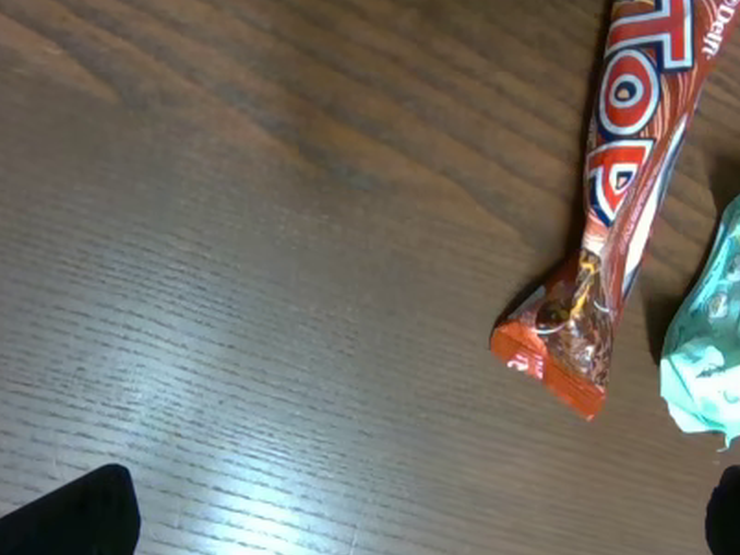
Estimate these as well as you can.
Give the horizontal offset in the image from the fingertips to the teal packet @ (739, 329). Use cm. Taken left-right from the claw, the teal packet @ (739, 329) is located 13.1 cm right.
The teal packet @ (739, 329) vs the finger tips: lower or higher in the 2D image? In the 2D image, the teal packet @ (739, 329) appears higher than the finger tips.
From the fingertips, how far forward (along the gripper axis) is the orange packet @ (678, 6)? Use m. The axial distance from the jaws to the orange packet @ (678, 6) is 0.167 m.
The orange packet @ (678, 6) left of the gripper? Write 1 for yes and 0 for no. 0
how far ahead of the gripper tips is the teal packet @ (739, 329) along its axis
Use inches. The approach-axis offset between the TCP and the teal packet @ (739, 329) is 5.6 in.
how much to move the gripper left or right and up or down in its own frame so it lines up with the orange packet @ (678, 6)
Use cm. To center the orange packet @ (678, 6) on the tool axis, the gripper moves 9.3 cm right and 6.9 cm up.
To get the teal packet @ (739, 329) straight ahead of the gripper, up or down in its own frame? To aim directly at the teal packet @ (739, 329), the end effector must shift, in its own frame, down.
